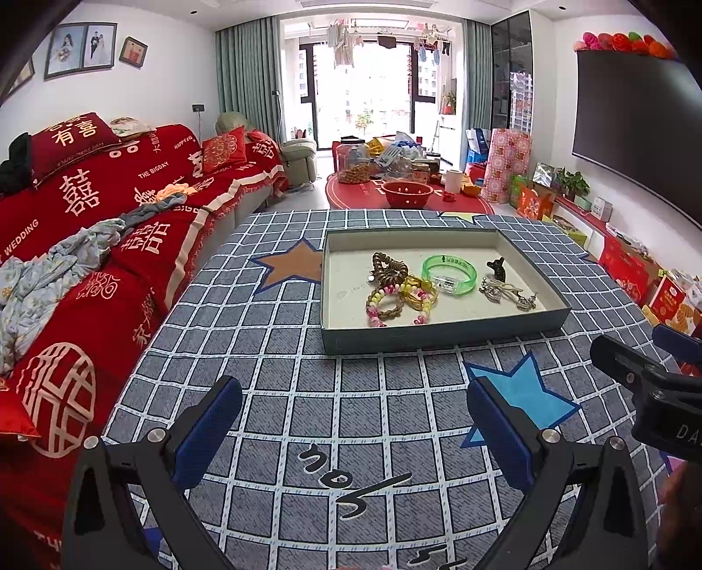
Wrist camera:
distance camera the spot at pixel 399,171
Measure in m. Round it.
Approximately 1.17 m.
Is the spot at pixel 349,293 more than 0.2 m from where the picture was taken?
yes
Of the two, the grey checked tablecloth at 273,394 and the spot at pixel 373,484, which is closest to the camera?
Looks like the spot at pixel 373,484.
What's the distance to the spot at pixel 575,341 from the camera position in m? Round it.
Its depth is about 0.24 m.
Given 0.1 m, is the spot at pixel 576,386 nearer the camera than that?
no
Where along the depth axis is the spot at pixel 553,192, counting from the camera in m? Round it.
About 1.75 m from the camera.
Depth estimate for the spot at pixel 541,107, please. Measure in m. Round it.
It's about 1.62 m away.
